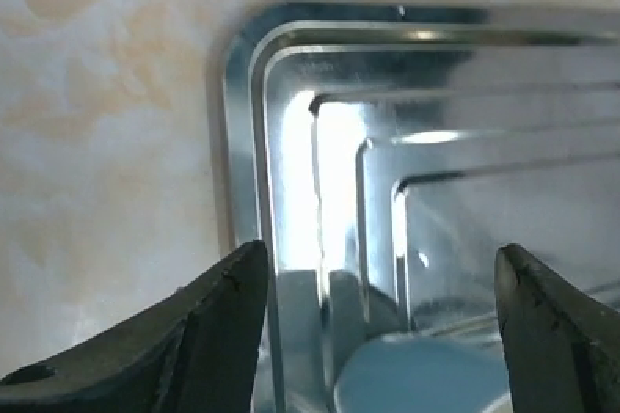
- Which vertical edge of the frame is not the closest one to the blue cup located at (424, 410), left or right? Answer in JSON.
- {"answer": "left"}
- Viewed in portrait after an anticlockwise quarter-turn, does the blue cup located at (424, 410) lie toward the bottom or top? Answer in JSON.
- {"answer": "top"}
